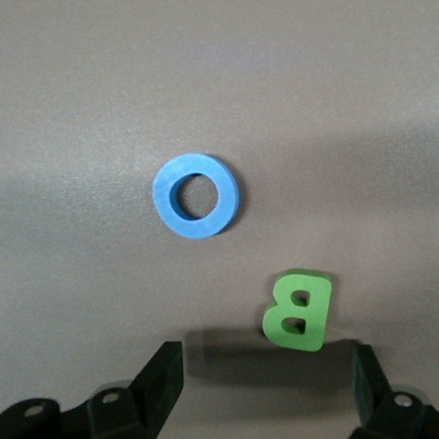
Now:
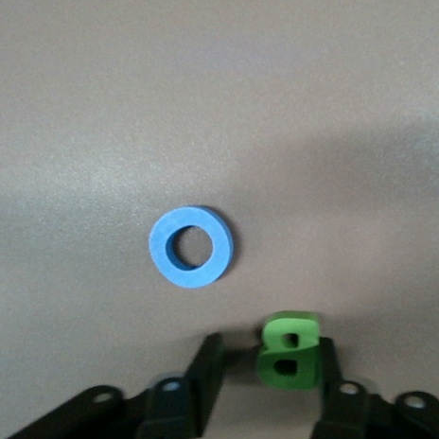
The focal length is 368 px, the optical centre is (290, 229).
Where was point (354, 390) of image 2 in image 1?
on the gripper
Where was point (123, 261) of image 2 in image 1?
[125, 210]
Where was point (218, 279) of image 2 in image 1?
[222, 231]
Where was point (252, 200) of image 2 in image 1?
[260, 150]
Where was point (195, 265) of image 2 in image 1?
[199, 216]
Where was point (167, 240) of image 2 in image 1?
[172, 188]
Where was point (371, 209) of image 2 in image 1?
[383, 165]
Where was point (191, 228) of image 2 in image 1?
[197, 177]
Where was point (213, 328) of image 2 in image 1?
[215, 283]
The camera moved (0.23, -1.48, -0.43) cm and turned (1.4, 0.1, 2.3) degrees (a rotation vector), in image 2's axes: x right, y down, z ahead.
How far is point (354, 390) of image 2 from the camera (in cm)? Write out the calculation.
Same point in image 1: it moves with the camera, so can't triangulate
Estimated depth ~ 11.4 cm
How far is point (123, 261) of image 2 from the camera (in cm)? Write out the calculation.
Same point in image 1: (125, 210)
Lens distortion: small
With the camera's turn undone = (125, 210) rotated by (-1.4, -0.1, -2.3) degrees = (124, 226)
Parallax in y = 226 - 261 = -35 px
Pixels from centre = 226 - 229 = -3 px
Depth = (focal length * move down - pixels from centre * move ahead) / parallax = (368 * (-1.48) - (-3) * (-0.43)) / (-35) = (-544.64 - 1.29) / (-35) = -545.93 / (-35) = 15.6 cm
